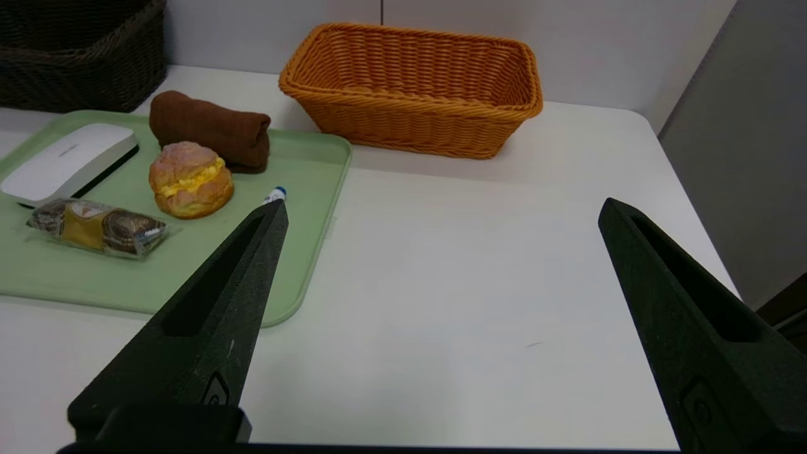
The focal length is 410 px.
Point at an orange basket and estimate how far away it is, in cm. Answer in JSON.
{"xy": [399, 109], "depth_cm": 42.8}
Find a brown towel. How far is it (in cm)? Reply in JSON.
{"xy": [186, 118], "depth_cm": 42.9}
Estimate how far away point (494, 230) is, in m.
0.422
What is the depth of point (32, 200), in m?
0.387
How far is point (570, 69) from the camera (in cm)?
58.1
